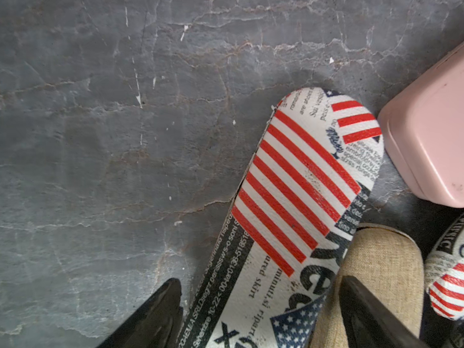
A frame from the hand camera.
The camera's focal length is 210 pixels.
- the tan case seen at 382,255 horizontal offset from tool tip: right: 64 mm
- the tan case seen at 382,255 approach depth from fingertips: 17 mm
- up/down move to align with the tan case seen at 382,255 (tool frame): up: 3 mm
